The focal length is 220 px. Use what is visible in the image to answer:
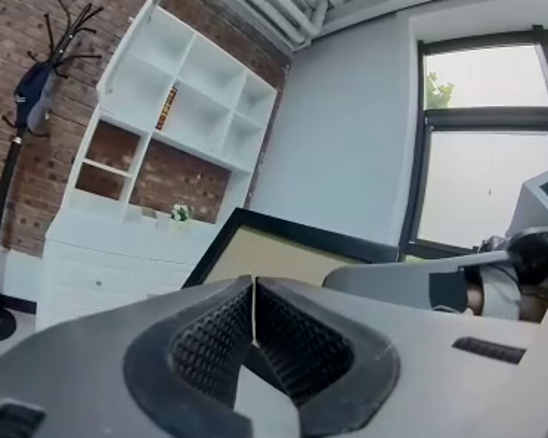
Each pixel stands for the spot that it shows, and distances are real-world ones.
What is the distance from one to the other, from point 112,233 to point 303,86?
1.861m

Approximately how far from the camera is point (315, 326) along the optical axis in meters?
0.079

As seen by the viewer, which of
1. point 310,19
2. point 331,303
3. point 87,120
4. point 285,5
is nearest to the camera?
point 331,303

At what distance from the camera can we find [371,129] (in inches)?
53.05

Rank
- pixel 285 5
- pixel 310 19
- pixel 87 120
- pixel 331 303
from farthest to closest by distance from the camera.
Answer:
pixel 310 19 > pixel 285 5 > pixel 87 120 > pixel 331 303

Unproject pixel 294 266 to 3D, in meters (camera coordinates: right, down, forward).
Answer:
(0.016, 0.037, 0.175)

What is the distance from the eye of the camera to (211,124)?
4.520ft

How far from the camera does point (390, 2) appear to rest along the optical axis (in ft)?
3.668

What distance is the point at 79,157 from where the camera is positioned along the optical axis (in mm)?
772

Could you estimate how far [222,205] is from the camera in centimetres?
166.1

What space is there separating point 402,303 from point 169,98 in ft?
4.406

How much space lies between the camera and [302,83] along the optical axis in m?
1.797

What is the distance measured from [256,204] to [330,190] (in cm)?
68.1

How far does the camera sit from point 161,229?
1.215 meters

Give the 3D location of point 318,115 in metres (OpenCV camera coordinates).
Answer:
(0.367, -0.808, 1.637)

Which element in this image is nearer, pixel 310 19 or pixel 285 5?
pixel 285 5

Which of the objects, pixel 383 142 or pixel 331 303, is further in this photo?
pixel 383 142

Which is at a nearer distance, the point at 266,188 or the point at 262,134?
the point at 262,134

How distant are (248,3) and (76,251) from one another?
2006 mm

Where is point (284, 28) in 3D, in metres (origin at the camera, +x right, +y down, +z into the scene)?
(0.122, -1.562, 1.438)

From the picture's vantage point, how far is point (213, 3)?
4.015 feet

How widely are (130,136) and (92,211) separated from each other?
1.701 feet

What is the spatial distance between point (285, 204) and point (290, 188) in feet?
0.425
